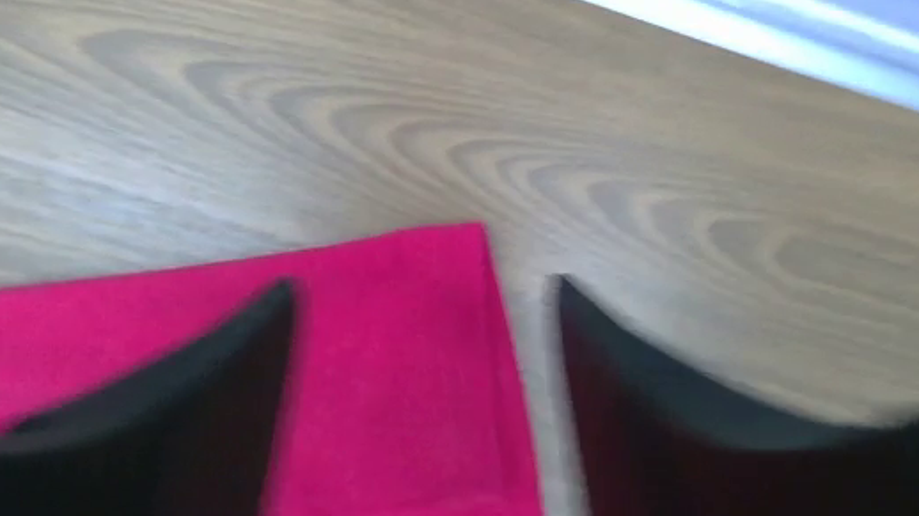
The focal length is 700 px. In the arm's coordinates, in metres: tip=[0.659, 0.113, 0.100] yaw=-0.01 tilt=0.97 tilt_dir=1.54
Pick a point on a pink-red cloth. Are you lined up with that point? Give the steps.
Pink-red cloth: pixel (400, 515)
Going straight down, the gripper lands at: (424, 282)
Offset right in the image ≈ -0.009 m
Offset up in the image ≈ -0.074 m
Image right, in the arm's axes = (cos(yaw), sin(yaw)) = (cos(-0.01), sin(-0.01)) = (1.000, -0.010)
Image up, in the arm's axes = (-sin(yaw), cos(yaw)) = (0.010, 1.000)
Move = offset right · image right + offset up · image up = -0.009 · (1.000, -0.010) + (-0.074) · (0.010, 1.000) = (-0.010, -0.074) m
New position = tip + move = (0.659, 0.113) + (-0.010, -0.074) = (0.649, 0.039) m
Length of the move = √((-0.010)² + (-0.074)²) = 0.075 m
Lined up (within 0.02 m)? 0.075 ≥ 0.02, so no
